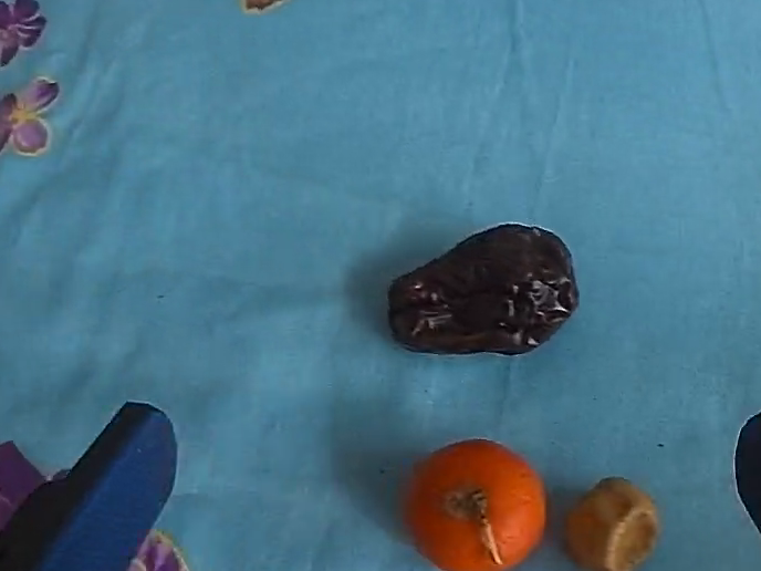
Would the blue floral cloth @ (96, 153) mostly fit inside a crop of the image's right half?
no
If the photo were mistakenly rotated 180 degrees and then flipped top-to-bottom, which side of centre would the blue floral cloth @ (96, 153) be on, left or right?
right
